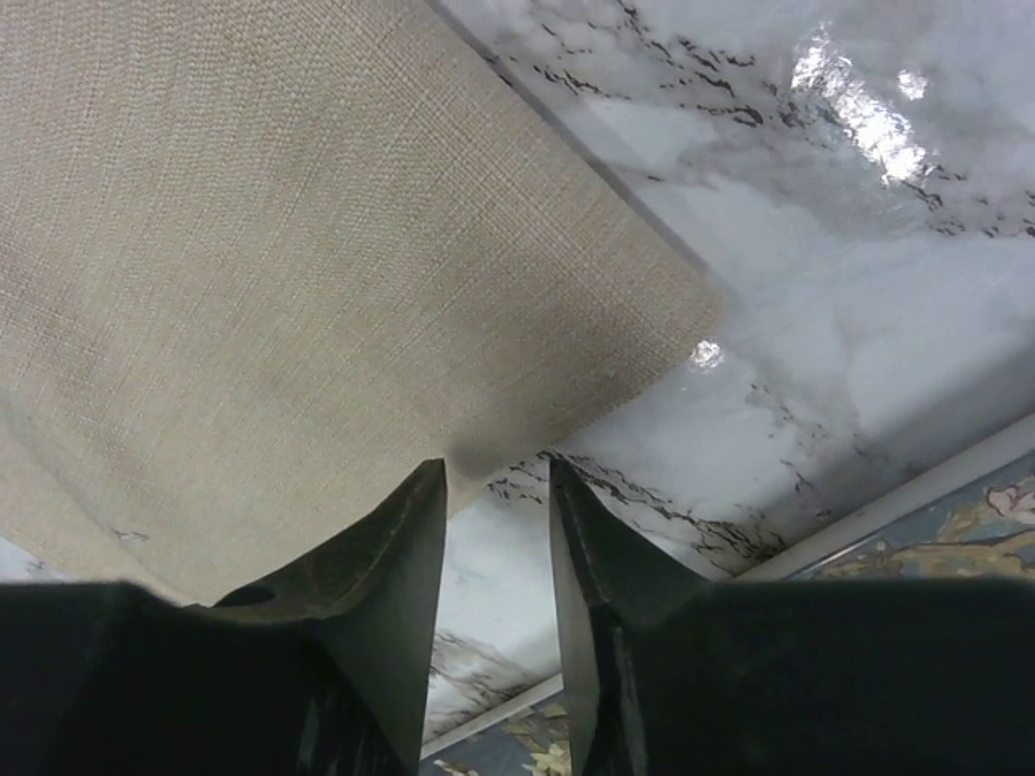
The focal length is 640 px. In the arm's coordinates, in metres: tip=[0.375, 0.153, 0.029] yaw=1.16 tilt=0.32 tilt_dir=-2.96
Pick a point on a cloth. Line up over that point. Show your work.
Cloth: at (311, 265)
Spot straight below the gripper: (506, 440)
Offset right in the image: about -0.043 m
Offset up in the image: about 0.044 m
Image right, in the arm's axes = (cos(yaw), sin(yaw)) = (cos(1.16), sin(1.16)) = (0.399, 0.917)
Image up, in the arm's axes = (-sin(yaw), cos(yaw)) = (-0.917, 0.399)
Move = offset right * image right + offset up * image up = -0.043 * (0.399, 0.917) + 0.044 * (-0.917, 0.399) = (-0.058, -0.022) m
Goal = tip + move = (0.375, 0.153) + (-0.058, -0.022) = (0.317, 0.131) m
Distance to move = sqrt((-0.058)^2 + (-0.022)^2) = 0.062 m
Already lined up (within 0.02 m)? 0.062 >= 0.02, so no
